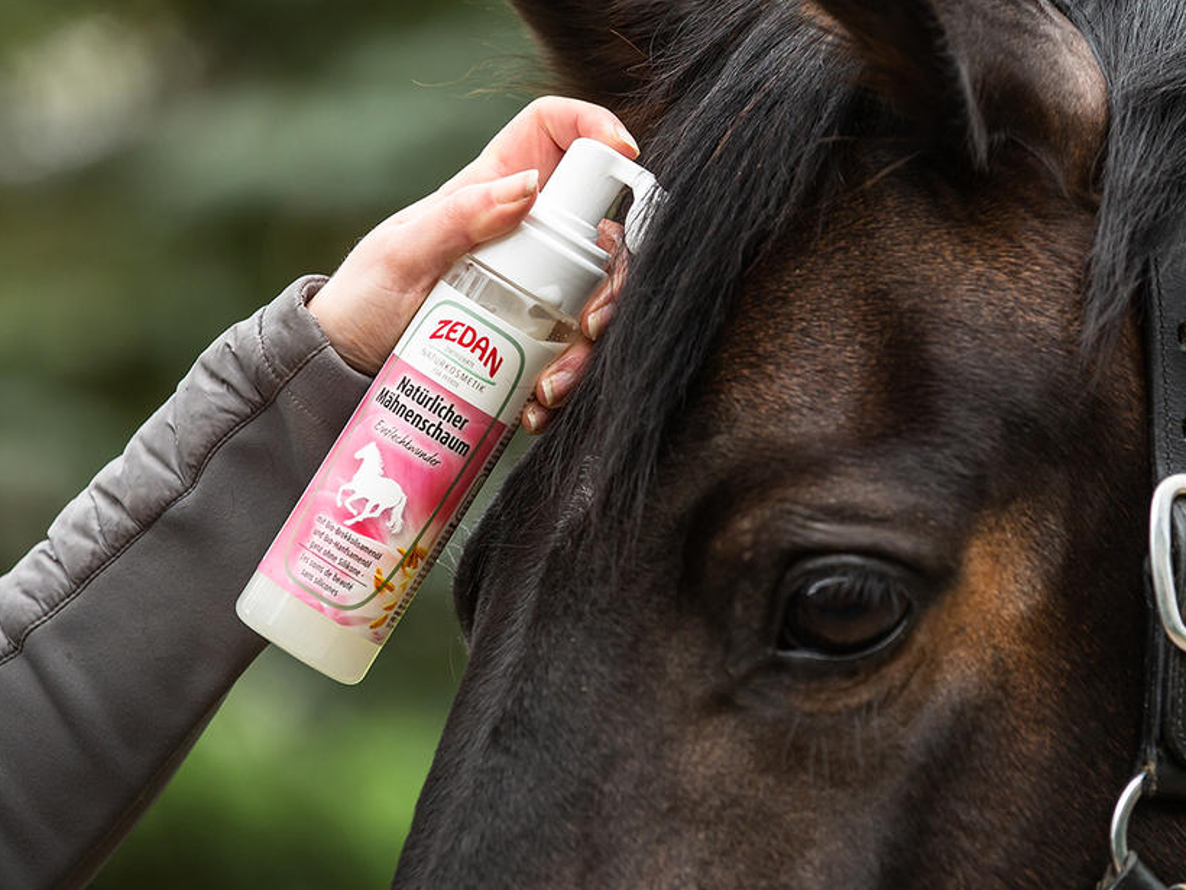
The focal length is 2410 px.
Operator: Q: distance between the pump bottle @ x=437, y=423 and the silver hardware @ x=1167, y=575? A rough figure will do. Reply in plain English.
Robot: The actual distance between the pump bottle @ x=437, y=423 and the silver hardware @ x=1167, y=575 is close to 23 cm.
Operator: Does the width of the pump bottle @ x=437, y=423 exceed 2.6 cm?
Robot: Yes.
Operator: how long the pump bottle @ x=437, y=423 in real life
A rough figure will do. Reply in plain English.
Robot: The overall length of the pump bottle @ x=437, y=423 works out to 19 cm.
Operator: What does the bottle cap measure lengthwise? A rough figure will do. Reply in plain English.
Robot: Measured along its longest side, the bottle cap is about 5 cm.
